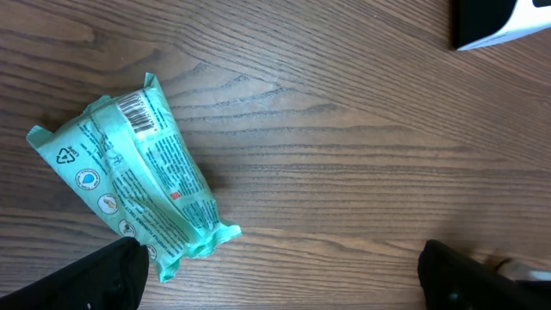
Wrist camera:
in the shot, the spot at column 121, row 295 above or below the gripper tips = below
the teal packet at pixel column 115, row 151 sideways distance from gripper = 0.094 meters to the left
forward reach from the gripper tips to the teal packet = 0.078 meters
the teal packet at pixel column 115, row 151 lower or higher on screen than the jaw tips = higher
